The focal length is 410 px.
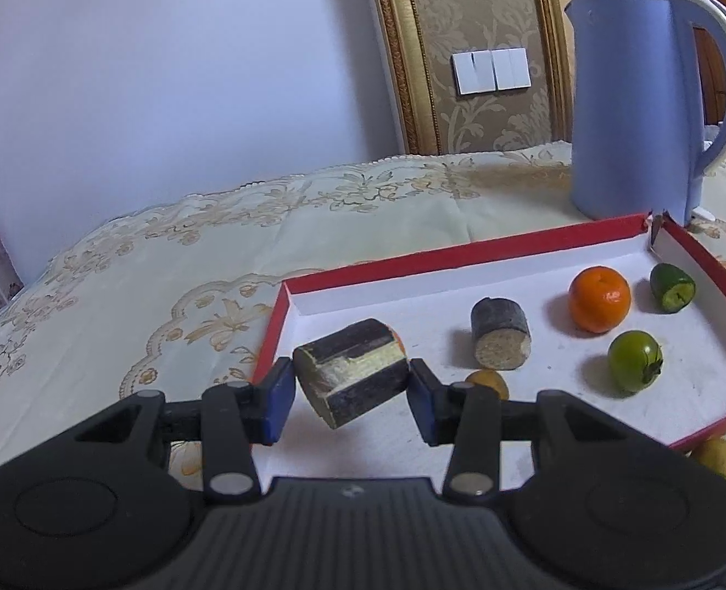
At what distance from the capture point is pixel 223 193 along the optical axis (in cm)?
65.0

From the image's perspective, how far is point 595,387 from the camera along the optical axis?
208 mm

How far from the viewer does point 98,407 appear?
0.272m

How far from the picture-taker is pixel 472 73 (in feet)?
2.444

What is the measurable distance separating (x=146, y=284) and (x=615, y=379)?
0.469 meters

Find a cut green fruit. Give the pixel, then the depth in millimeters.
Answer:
(670,286), 220 millimeters

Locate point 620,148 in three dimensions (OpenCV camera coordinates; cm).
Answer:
(23.6, -12.8, 30.1)

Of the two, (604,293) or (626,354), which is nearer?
(626,354)

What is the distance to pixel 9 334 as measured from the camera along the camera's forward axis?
399 mm

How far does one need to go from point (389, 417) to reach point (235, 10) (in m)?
0.885

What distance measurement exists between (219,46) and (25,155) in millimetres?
635

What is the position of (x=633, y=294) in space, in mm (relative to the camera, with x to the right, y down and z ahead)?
(201, 3, 256)

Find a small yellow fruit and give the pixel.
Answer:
[718, 457]

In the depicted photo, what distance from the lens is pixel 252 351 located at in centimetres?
29.8

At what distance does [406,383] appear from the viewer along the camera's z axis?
0.466 feet

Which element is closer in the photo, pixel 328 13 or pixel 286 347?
pixel 286 347

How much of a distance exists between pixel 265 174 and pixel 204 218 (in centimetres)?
39.5

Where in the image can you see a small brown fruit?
(487, 381)

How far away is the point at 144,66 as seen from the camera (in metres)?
0.739

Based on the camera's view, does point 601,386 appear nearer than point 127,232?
Yes

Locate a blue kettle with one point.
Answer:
[649,101]

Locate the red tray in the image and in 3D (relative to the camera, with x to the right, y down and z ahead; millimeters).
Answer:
(451, 257), at (66, -27, 301)
